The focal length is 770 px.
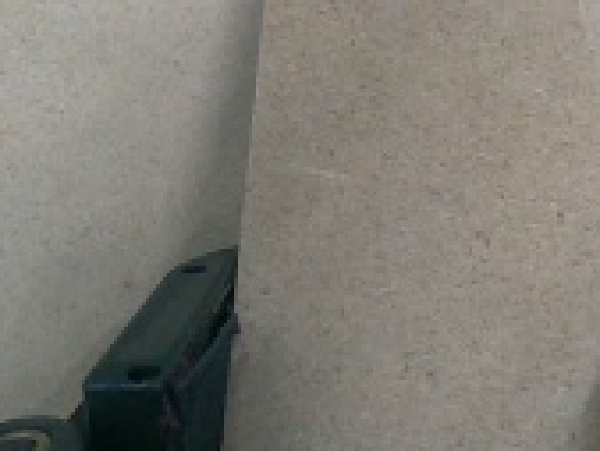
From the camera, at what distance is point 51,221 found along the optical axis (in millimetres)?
118

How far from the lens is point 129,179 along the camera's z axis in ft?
0.384

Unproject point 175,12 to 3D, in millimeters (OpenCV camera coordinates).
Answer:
(-19, -34, 129)

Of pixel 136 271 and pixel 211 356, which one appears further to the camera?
pixel 136 271

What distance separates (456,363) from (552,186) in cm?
2.4

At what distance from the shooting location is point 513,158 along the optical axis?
3.56 inches

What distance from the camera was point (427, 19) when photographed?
0.326ft

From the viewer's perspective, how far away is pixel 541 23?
97mm

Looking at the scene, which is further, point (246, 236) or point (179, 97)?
point (179, 97)

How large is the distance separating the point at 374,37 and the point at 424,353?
4.1 cm

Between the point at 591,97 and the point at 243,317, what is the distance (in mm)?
50

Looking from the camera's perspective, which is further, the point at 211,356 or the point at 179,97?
the point at 179,97

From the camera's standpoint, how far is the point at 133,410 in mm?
68

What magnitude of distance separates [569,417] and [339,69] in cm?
5.0

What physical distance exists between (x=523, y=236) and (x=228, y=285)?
0.034m

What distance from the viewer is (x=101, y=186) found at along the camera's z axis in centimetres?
11.8

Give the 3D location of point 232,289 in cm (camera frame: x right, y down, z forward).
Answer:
(-0.7, 0.7, 8.9)

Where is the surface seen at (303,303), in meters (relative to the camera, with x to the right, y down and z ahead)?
(0.001, 0.009, 0.086)

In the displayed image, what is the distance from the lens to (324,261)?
87 mm

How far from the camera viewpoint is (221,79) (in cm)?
12.1
